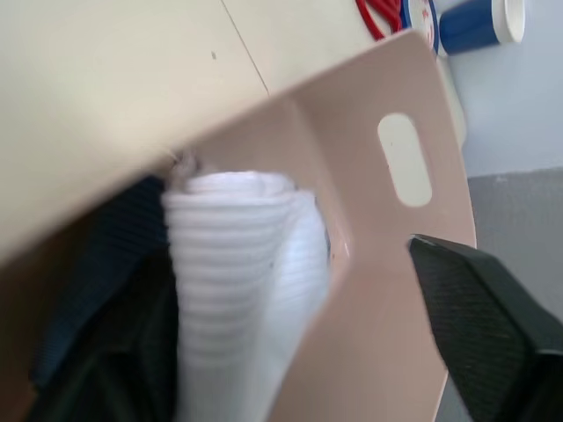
What distance is the folded white sock at (237, 291) from the camera at? Tell me briefly.
Its depth is about 0.065 m.
In this image, which is closer: the surface at (423, 268) or the surface at (223, 263)? Tell me briefly.
Closer: the surface at (223, 263)
At what distance from the camera does the surface at (544, 186) appear? Tell me briefly.
I'd estimate 0.566 m.
hey which is further back, the surface at (514, 192) or the surface at (352, 20)
Tell me briefly.
The surface at (514, 192) is the more distant one.
Which is farther away in this picture, the surface at (418, 125) or the surface at (496, 188)? Tell me briefly.
the surface at (496, 188)
Can you estimate how far the surface at (223, 263) is from the folded white sock at (237, 291)? Tell me briefly.
Around 0.006 m.
how far apart the surface at (418, 125) and the surface at (544, 186)
Tell me briefly.
Just about 0.496 m.
Please determine how far apart the surface at (423, 268) and the surface at (514, 192) are. Tell me briefly.
About 0.617 m.
